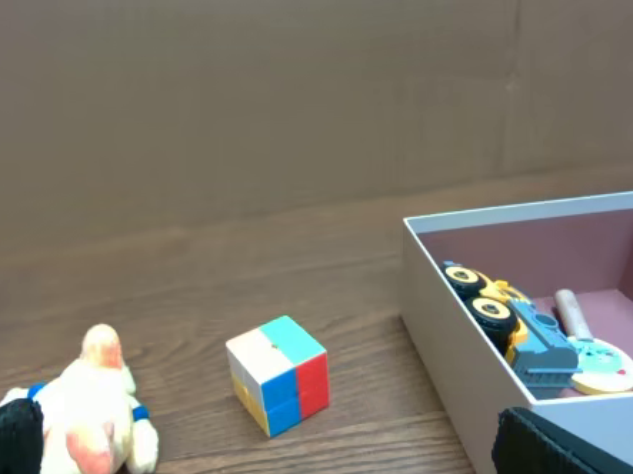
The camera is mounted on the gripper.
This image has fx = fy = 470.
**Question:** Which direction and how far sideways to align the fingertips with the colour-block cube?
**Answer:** Roughly 0.5 cm right for the colour-block cube.

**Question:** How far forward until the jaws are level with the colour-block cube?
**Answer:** Roughly 16.3 cm ahead of the tips.

